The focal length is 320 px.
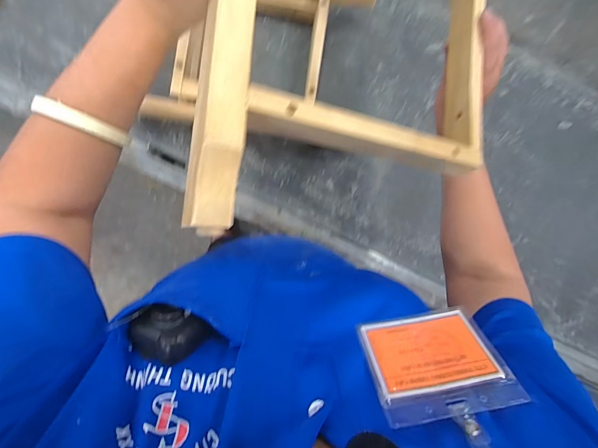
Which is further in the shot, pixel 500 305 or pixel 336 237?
pixel 336 237

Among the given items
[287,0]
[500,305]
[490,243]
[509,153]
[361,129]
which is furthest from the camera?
[509,153]

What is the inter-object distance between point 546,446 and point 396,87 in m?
0.733

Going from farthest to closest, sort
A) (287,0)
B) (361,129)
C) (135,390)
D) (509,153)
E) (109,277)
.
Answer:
(109,277), (509,153), (287,0), (361,129), (135,390)

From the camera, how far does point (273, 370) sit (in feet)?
0.716

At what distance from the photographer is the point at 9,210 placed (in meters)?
0.267

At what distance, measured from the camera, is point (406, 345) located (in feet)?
0.861

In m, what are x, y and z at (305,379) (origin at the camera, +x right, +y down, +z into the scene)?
(0.005, 0.108, 0.220)

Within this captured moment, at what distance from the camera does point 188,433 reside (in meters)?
0.186

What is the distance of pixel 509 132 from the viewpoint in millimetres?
787

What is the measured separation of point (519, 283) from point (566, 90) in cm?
69.4

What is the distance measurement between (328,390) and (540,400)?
6.19 inches

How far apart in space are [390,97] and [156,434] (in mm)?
778

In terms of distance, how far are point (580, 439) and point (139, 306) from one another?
0.316m

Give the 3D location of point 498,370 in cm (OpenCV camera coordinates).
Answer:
(15.0, 11.0, 23.8)

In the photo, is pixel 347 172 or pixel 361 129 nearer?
pixel 361 129

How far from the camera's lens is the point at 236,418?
0.616 ft

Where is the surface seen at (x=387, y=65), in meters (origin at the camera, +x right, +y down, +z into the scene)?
(0.212, -0.381, 0.763)

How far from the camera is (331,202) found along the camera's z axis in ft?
2.476

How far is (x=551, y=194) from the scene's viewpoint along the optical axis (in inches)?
31.24

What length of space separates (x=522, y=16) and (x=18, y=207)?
6.855 ft

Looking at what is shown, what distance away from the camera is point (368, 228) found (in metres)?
0.766

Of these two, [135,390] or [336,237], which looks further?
[336,237]
